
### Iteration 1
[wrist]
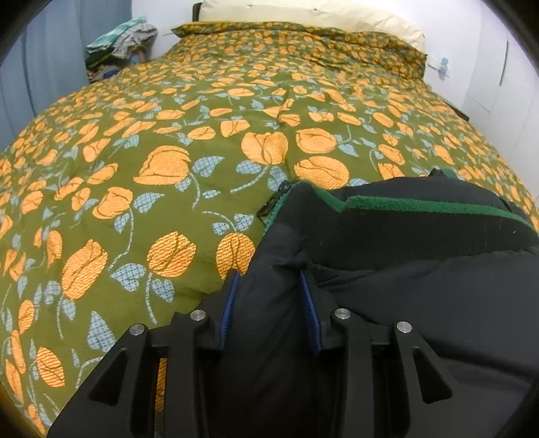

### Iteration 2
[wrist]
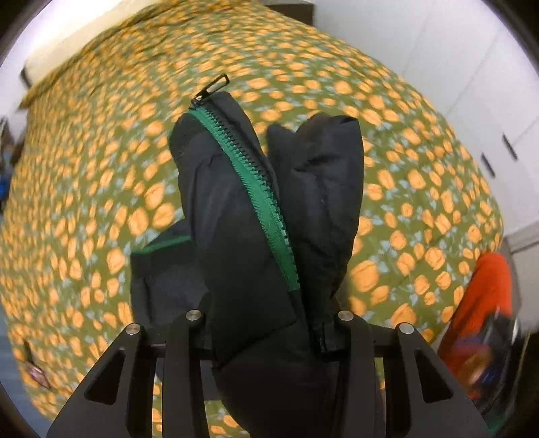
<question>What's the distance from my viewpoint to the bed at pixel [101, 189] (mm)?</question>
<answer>355 mm</answer>
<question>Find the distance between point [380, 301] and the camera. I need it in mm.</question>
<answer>285 mm</answer>
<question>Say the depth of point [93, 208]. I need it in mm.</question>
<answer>339 mm</answer>
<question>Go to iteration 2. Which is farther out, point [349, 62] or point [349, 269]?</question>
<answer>Point [349, 62]</answer>
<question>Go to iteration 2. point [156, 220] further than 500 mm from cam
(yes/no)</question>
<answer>No</answer>
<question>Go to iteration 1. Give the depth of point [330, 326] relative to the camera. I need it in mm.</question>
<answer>70 mm</answer>
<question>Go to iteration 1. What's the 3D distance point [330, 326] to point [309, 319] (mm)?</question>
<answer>12 mm</answer>
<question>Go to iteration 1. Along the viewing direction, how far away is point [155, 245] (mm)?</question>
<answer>106 mm</answer>
